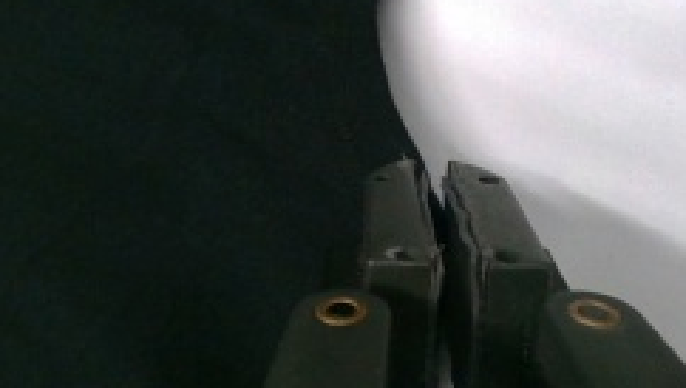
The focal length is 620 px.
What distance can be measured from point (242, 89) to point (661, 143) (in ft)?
0.330

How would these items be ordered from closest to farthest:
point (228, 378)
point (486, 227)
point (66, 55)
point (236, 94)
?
point (486, 227) → point (228, 378) → point (236, 94) → point (66, 55)

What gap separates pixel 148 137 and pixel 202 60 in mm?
26

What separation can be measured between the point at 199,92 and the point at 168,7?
0.037 metres

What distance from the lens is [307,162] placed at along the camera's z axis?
0.135 meters

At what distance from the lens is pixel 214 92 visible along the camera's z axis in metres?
0.164

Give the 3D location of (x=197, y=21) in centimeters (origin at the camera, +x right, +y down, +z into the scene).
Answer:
(-4.2, -5.0, 17.7)

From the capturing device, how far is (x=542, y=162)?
0.129 metres

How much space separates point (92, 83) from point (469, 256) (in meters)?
0.141

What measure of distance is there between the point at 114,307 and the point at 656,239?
0.112m

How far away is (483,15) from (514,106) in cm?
2.8

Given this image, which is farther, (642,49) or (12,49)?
(12,49)

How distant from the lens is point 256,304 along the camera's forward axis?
0.119 meters

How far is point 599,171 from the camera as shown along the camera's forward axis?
124 millimetres

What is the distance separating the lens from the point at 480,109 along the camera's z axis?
0.139m

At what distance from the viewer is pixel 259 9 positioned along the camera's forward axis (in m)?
0.171

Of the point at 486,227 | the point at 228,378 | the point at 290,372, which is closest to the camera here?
the point at 290,372

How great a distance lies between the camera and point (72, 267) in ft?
0.492

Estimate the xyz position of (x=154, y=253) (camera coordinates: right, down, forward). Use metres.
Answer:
(-0.042, 0.013, 0.141)

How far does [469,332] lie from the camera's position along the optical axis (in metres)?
0.080

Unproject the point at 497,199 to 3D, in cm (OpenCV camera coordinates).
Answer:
(2.3, 0.1, 9.0)

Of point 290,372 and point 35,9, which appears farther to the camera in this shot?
point 35,9

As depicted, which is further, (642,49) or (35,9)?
(35,9)
